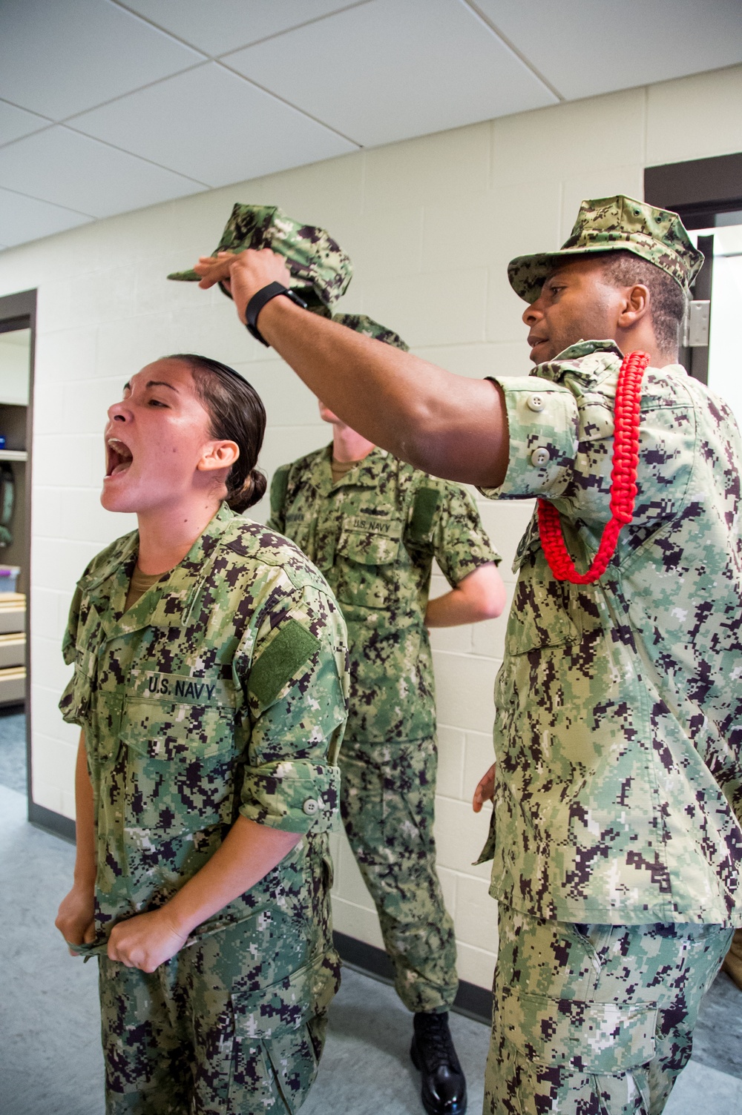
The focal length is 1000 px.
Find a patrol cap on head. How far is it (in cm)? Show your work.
Position in the image: (615, 236)
Endpoints: (510, 261), (686, 232)
Span in the image = sqrt((686 - 510)^2 + (261 - 232)^2) = 178 px
Physical span: about 27.5 cm
Distance from the camera = focal length * physical span / span in the image = 1000 * 27.5 / 178 = 154.5 cm
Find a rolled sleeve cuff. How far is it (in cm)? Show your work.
Position in the image: (537, 438)
Endpoints: (533, 495), (542, 379)
Span in the image = sqrt((542 - 533)^2 + (495 - 379)^2) = 116 px
Physical span: about 14.2 cm
Distance from the camera = focal length * physical span / span in the image = 1000 * 14.2 / 116 = 122.4 cm
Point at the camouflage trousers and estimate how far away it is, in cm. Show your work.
Position in the image: (402, 863)
Endpoints: (378, 743), (431, 1010)
Span in the image = sqrt((431 - 378)^2 + (1010 - 743)^2) = 272 px
Physical span: about 67.4 cm
Distance from the camera = focal length * physical span / span in the image = 1000 * 67.4 / 272 = 247.8 cm
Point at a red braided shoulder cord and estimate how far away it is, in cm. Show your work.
Position in the image: (617, 482)
Endpoints: (568, 580), (648, 357)
Span in the image = sqrt((648 - 568)^2 + (580 - 357)^2) = 237 px
Physical span: about 29.7 cm
Distance from the camera = focal length * physical span / span in the image = 1000 * 29.7 / 237 = 125.3 cm
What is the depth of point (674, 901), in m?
1.302
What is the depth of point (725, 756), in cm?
140.2
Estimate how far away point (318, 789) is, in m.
1.547
